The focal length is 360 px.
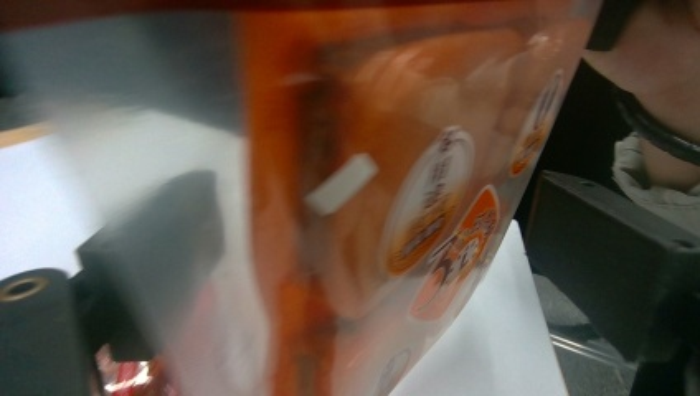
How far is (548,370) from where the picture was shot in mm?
241

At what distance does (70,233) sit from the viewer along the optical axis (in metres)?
0.260

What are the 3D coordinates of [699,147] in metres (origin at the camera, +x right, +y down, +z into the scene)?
(0.189, -0.027, 0.191)

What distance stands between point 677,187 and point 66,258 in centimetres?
40.4

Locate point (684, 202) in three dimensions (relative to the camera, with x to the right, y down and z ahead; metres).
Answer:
(0.214, 0.003, 0.226)

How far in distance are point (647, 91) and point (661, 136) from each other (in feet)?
0.097

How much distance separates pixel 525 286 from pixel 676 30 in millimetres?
221

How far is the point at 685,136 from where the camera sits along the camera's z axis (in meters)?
0.192

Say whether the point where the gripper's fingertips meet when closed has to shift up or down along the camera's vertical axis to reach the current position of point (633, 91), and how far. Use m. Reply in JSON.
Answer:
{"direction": "up", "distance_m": 0.063}

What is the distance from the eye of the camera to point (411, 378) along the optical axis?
214 millimetres

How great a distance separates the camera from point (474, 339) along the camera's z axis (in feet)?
0.827

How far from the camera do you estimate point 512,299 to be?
299 mm

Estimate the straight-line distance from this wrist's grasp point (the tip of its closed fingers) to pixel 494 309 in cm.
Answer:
21.8

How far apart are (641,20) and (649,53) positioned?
0.017 metres

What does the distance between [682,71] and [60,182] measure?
443 mm

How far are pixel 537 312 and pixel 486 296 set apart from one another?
0.138 feet

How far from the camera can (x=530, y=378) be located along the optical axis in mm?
232

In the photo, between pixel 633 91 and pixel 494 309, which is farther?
pixel 494 309

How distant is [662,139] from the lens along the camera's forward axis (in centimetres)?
19.7

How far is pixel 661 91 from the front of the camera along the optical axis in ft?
0.598

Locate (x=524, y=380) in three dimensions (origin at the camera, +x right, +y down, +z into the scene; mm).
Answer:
(114, 119, 230)
